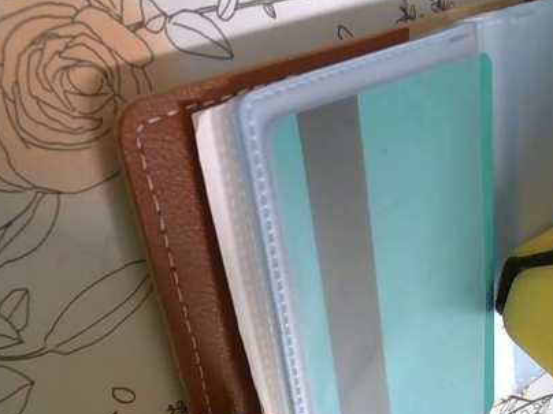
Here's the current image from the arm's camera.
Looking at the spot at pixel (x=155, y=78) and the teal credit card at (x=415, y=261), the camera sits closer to the spot at pixel (x=155, y=78).
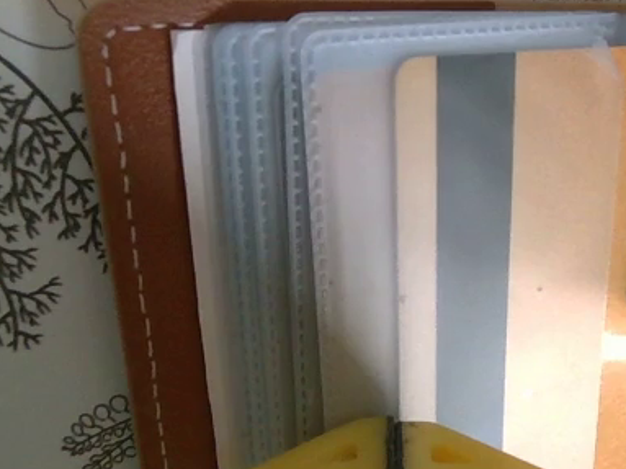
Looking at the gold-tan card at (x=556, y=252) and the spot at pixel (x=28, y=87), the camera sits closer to the spot at pixel (x=28, y=87).
